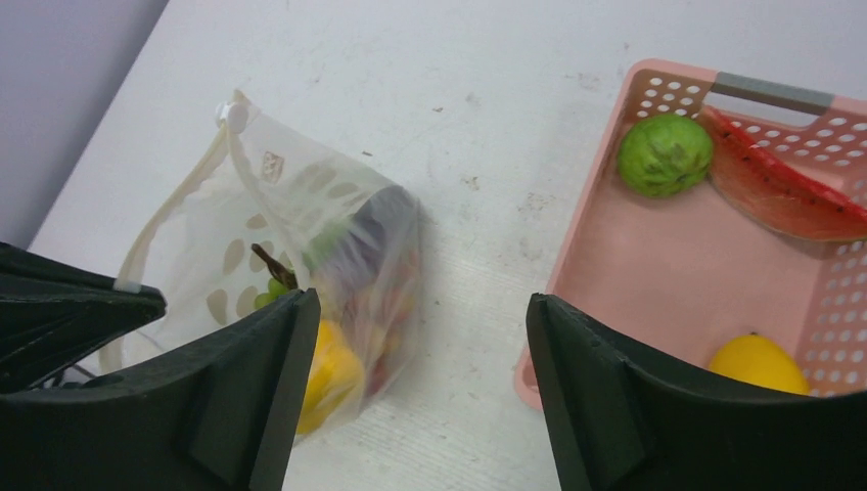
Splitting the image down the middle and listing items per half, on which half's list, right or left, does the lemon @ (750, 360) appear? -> right
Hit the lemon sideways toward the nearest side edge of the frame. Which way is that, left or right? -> right
